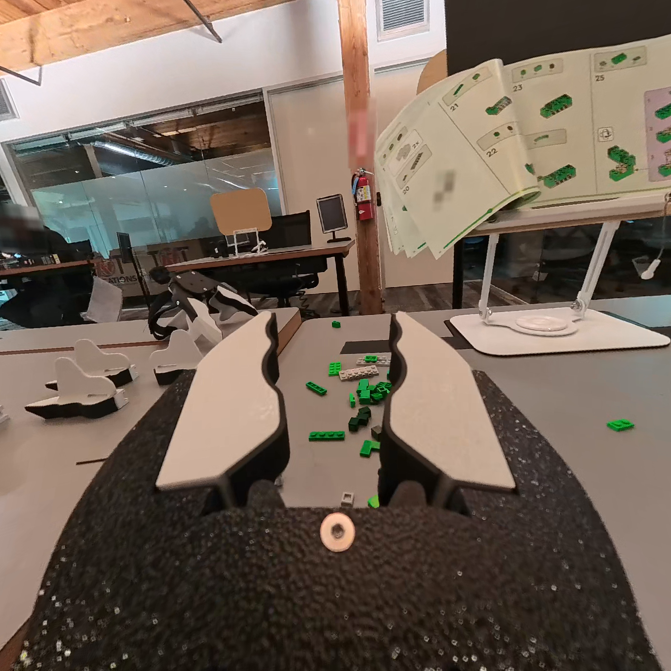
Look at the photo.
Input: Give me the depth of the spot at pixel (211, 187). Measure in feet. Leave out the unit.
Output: 12.2
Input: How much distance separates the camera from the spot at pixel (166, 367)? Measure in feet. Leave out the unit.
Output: 1.1
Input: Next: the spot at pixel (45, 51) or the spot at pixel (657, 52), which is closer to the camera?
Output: spot at pixel (657, 52)
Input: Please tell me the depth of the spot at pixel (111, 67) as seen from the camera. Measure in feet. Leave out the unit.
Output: 10.8
